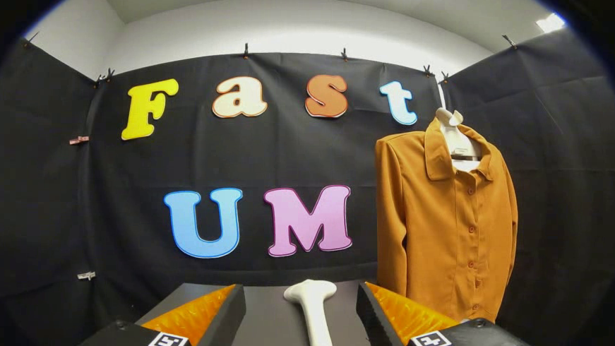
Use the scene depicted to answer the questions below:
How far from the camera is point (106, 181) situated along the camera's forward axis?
29.39 inches

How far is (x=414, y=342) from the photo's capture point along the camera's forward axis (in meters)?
0.056

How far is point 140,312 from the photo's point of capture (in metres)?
0.682

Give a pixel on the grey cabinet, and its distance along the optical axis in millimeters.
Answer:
(269, 325), 331 millimeters

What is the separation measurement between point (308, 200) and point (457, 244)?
2.039 feet

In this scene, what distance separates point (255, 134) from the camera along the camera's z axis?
93.1 centimetres

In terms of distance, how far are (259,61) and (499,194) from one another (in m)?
1.124

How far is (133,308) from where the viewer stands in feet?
2.214

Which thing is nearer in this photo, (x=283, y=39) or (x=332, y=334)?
(x=332, y=334)

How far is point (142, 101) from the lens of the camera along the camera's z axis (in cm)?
83.5

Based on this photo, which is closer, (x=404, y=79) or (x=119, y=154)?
(x=119, y=154)

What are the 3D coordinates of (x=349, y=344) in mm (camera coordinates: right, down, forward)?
(71, 308, 262)

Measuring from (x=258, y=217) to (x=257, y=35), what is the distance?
1.094 metres

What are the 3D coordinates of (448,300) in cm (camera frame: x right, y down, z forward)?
(30.3, 29.8, 34.8)

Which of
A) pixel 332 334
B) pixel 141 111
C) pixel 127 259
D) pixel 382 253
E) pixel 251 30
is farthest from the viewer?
pixel 251 30

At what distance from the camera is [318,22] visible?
114.9 centimetres

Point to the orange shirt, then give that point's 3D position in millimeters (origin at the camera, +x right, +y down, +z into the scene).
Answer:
[446, 227], at (285, 118, 397)

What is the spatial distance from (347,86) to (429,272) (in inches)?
39.27

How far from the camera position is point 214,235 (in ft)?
2.728
